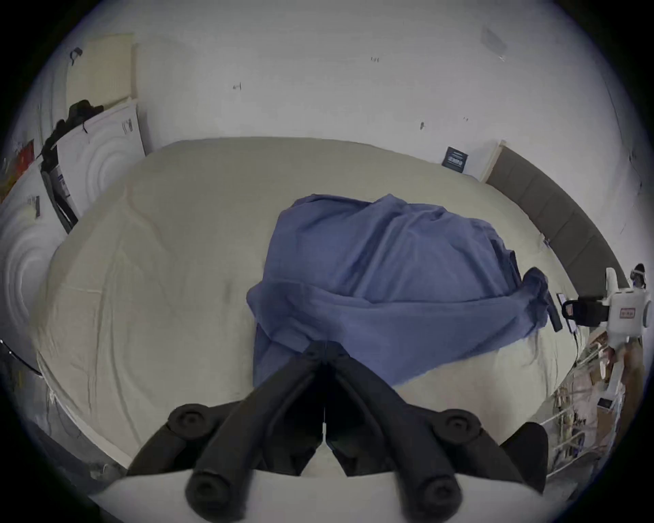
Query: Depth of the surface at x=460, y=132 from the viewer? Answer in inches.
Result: approx. 31.2 inches
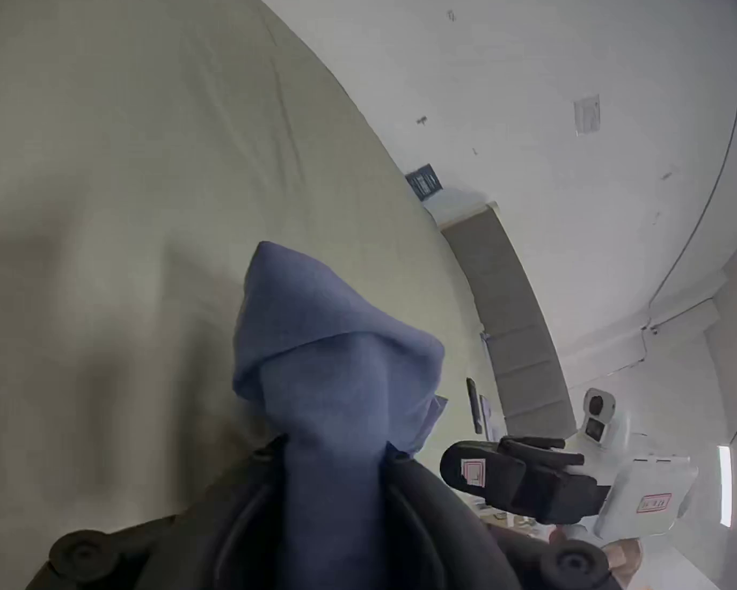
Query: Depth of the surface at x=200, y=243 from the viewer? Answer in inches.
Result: approx. 5.8 inches
